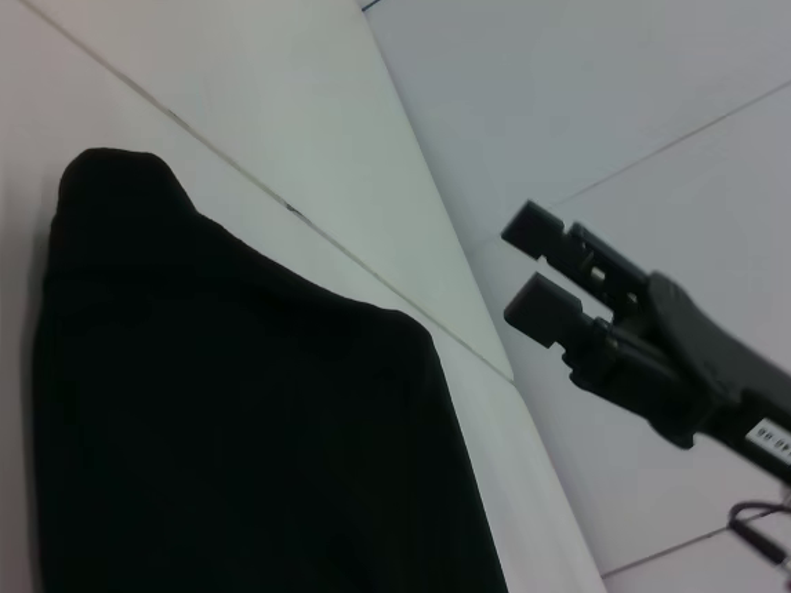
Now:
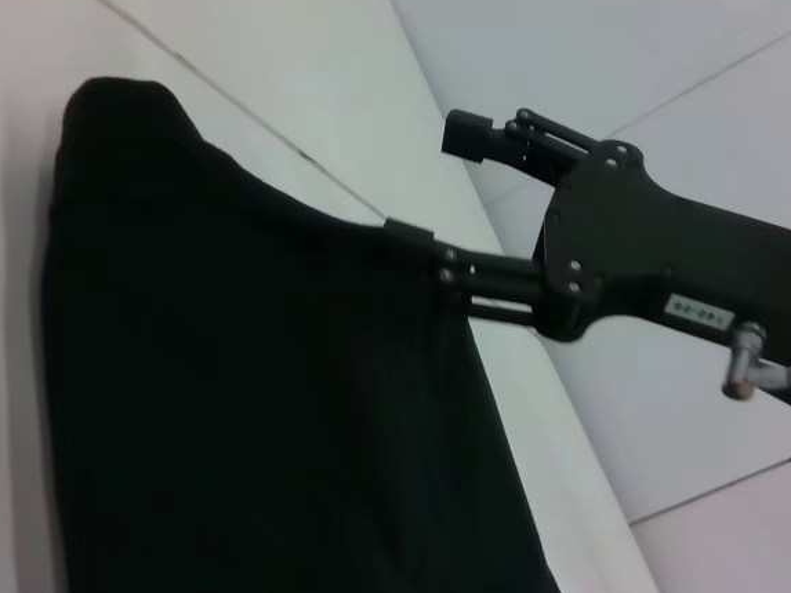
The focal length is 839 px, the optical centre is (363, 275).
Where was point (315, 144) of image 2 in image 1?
[302, 196]
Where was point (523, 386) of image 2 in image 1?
[500, 436]
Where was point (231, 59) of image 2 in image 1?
[222, 115]
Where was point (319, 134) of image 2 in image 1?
[306, 186]
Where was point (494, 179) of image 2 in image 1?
[474, 228]
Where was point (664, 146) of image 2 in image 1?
[643, 201]
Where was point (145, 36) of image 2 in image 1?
[140, 96]
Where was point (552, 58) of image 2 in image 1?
[536, 112]
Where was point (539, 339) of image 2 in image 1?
[517, 388]
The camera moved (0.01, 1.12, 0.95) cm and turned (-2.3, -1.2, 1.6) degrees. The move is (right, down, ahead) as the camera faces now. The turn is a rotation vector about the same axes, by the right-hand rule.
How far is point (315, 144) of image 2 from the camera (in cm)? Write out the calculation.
In image 1: (302, 196)
Lens distortion: small
Without the rotation = (302, 196) rotated by (2.3, 1.2, -1.6) degrees = (317, 164)
Parallax in y = 164 - 144 = 20 px
Pixels from centre = 164 - 275 = -111 px
Depth = (focal length * move down - pixels from centre * move ahead) / parallax = (839 * 1.12 - (-111) * 0.95) / 20 = (939.68 - (-105.45)) / 20 = 1045.13 / 20 = 52.3 cm
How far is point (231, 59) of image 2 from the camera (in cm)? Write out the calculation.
In image 1: (222, 115)
Lens distortion: small
Without the rotation = (222, 115) rotated by (2.3, 1.2, -1.6) degrees = (234, 84)
Parallax in y = 84 - 59 = 25 px
Pixels from centre = 84 - 275 = -191 px
Depth = (focal length * move down - pixels from centre * move ahead) / parallax = (839 * 1.12 - (-191) * 0.95) / 25 = (939.68 - (-181.45)) / 25 = 1121.13 / 25 = 44.8 cm
